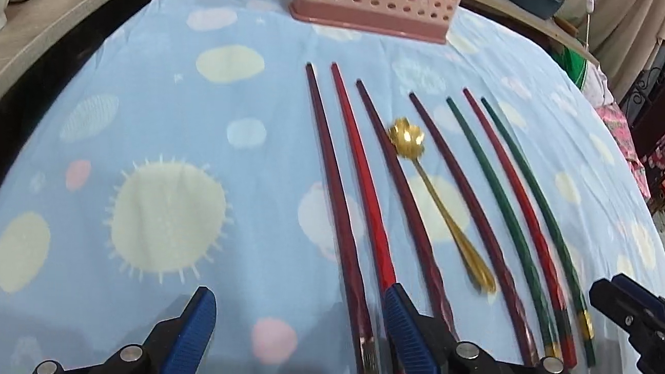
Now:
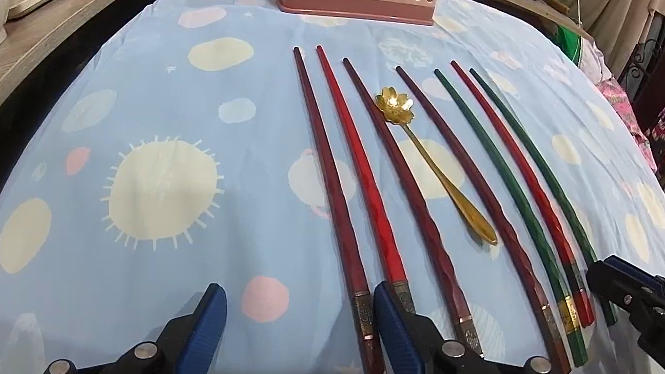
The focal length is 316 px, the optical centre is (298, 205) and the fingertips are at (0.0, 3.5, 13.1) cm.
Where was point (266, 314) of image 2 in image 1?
[274, 355]
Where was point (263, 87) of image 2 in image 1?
[274, 108]
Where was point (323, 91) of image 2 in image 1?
[335, 115]
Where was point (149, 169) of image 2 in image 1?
[155, 193]
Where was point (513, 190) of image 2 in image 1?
[515, 233]
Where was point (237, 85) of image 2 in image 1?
[247, 103]
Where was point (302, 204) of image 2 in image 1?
[311, 244]
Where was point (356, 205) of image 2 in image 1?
[363, 247]
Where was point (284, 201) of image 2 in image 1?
[293, 239]
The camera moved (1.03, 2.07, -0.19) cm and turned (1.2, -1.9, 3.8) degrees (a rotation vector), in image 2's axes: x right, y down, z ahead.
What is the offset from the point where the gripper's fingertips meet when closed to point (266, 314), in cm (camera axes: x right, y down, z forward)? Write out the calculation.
In image 1: (274, 355)
Lens distortion: too large to triangulate
Depth by eye ≈ 11.6 cm
Right of the camera ≈ -1.2 cm
Down from the camera ≈ 4.2 cm
From the fingertips = (right, down, depth) - fingertips = (-1.2, 4.2, 11.6) - (0.0, 3.5, 13.1) = (-1.2, 0.7, -1.5) cm
Between the fingers? yes
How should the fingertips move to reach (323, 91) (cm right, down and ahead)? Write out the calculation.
In image 1: (335, 115)
Lens distortion: too large to triangulate
Depth by eye ≈ 20.0 cm
Right of the camera ≈ 1.7 cm
Down from the camera ≈ -7.6 cm
From the fingertips = (right, down, depth) - fingertips = (1.7, -7.6, 20.0) - (0.0, 3.5, 13.1) = (1.7, -11.1, 6.9) cm
Between the fingers? no
